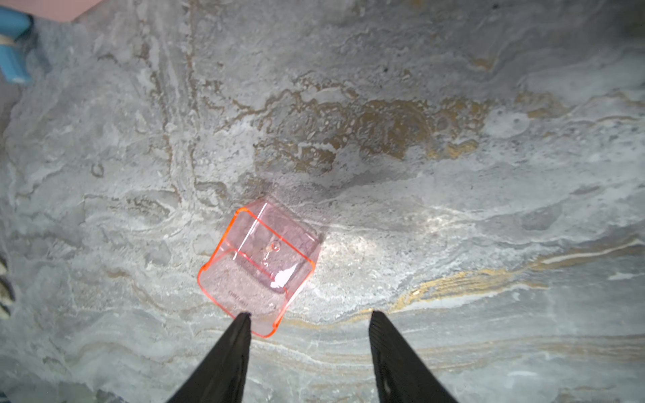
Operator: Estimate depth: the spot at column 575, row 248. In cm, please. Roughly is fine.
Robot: 11 cm
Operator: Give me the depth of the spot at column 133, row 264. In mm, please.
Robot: 196 mm
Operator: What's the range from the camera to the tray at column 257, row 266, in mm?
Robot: 161 mm
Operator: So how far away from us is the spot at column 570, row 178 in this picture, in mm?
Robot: 101 mm
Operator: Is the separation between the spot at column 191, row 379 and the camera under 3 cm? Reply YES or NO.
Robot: NO
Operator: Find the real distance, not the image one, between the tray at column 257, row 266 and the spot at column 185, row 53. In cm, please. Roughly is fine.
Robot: 13 cm
